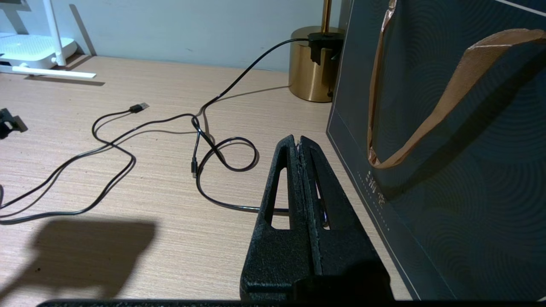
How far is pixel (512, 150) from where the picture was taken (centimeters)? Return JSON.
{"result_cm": 16.4}
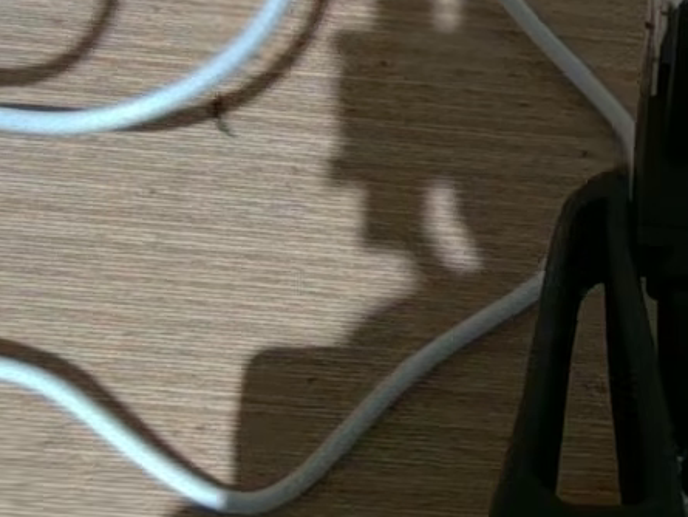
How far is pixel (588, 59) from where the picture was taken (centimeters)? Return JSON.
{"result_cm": 16.0}
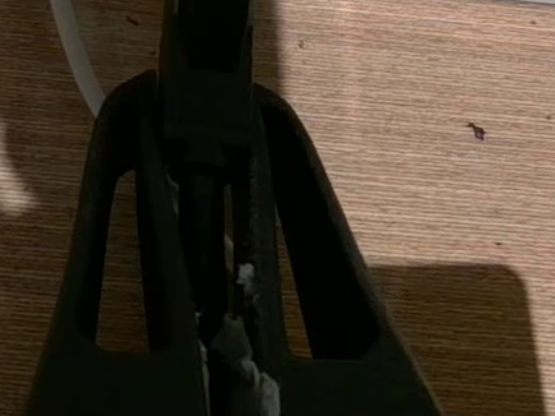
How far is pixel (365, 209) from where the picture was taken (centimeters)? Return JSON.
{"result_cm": 13.7}
